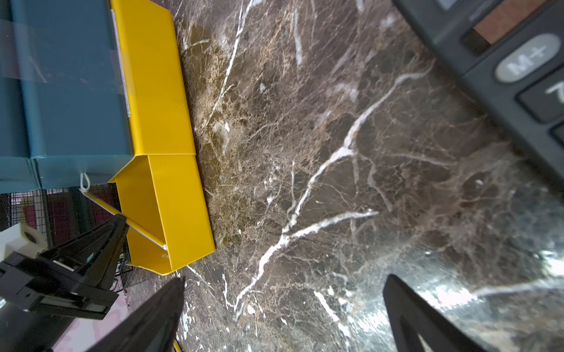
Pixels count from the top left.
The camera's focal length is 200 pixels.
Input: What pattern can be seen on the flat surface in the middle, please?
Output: Marble-like with white veins
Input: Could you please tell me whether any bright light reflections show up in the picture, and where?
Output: Yes, towards the bottom right
Input: How far is the calculator at (503,60) from where the picture was taken? (in mm) Answer in JSON.
Output: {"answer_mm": 80}
Input: I need to know which of the surface at (443,324) and the surface at (90,311) is farther from the camera. Answer in JSON.
Output: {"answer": "surface at (90,311)"}
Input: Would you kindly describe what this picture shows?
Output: A dark marbled surface with part of a button-covered device at the upper right, a yellow and blue box-like object at the left, and dark gripper fingers at the bottom edge.
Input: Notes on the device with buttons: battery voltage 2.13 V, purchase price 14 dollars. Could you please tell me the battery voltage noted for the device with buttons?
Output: The battery voltage is noted as 2.13 V.
